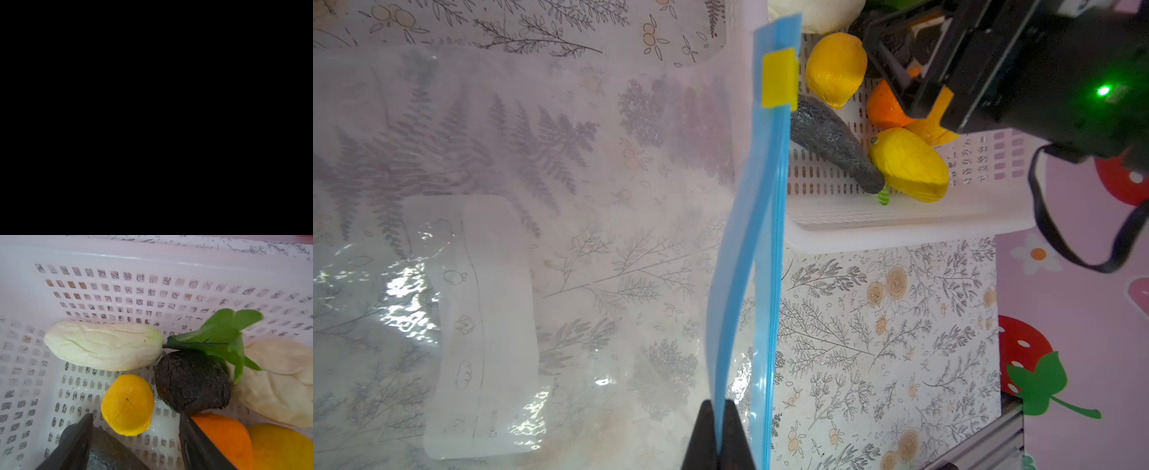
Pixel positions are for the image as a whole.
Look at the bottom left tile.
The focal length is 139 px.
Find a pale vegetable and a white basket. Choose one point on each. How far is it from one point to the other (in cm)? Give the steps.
Pale vegetable: pixel (103, 345), depth ≈ 14.2 cm
White basket: pixel (5, 286), depth ≈ 11.1 cm
Offset in the image plane ≈ 8.5 cm
Depth offset = 14.2 - 11.1 = 3.1 cm
Total distance = √(offset in the image plane² + depth offset²) = √(8.5² + 3.1²) = 9.0 cm
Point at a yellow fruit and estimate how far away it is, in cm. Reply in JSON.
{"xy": [127, 404], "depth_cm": 12.6}
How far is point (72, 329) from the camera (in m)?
0.150
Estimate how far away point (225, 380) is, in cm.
12.9
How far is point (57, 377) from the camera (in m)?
0.186
